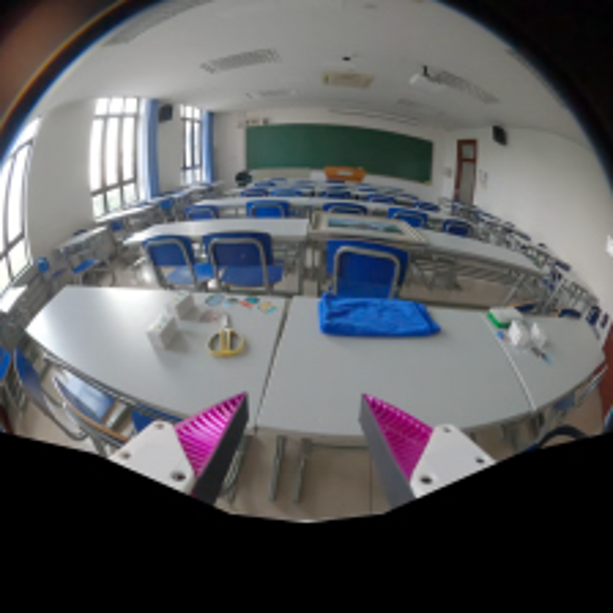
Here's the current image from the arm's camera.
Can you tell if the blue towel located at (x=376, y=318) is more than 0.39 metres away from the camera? Yes.
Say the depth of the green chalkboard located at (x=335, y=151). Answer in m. Estimated at 5.62 metres.
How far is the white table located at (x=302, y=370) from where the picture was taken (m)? Depth: 0.45 metres.
